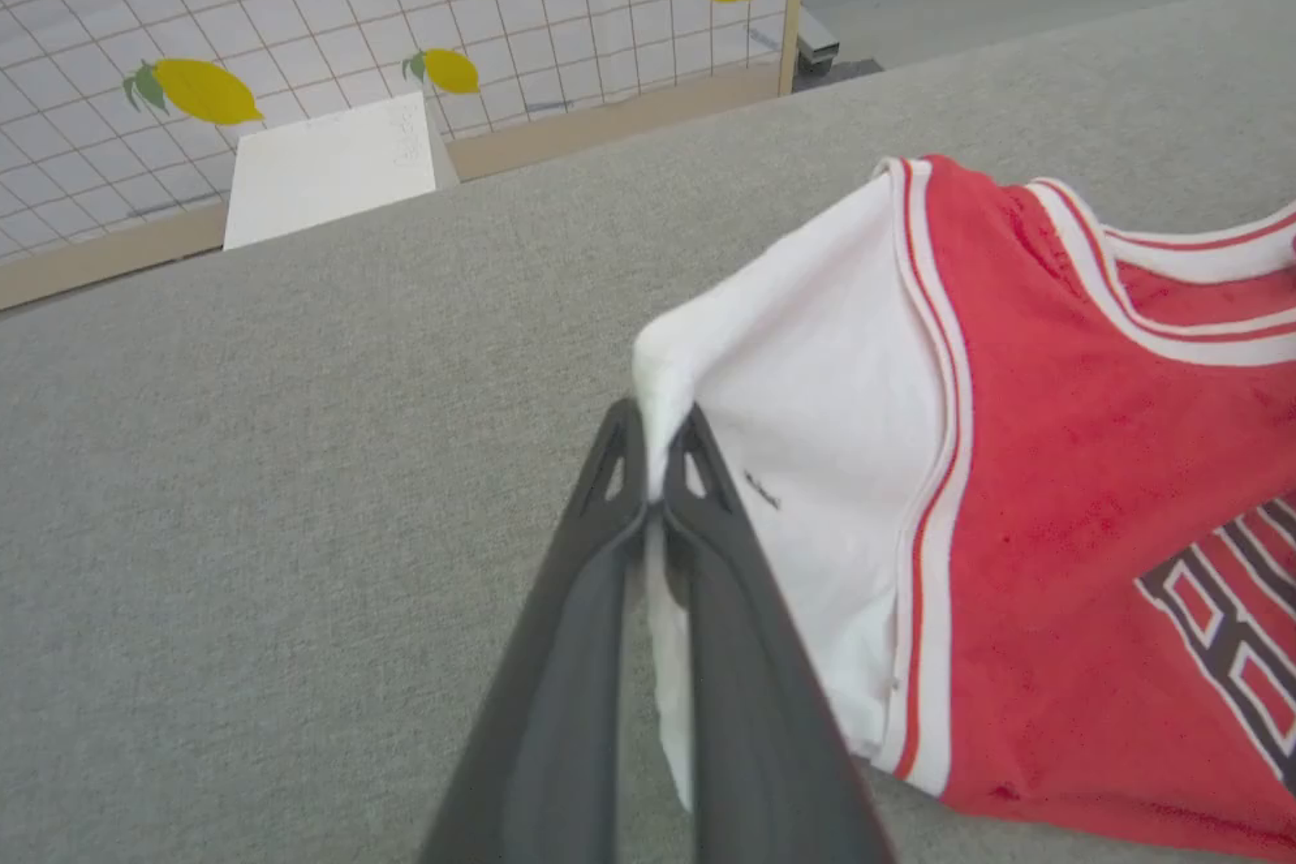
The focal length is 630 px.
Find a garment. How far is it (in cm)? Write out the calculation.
Pixel: (1033, 399)
Opposite edges: (997, 814), (1042, 180)
Apparent span = sqrt((1042 - 997)^2 + (814 - 180)^2) = 636 px
Actual span: about 18.3 cm
Distance = focal length * actual span / apparent span = 630 * 18.3 / 636 = 18.1 cm
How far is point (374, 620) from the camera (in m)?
0.19
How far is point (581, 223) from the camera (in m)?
0.28
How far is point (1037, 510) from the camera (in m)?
0.18
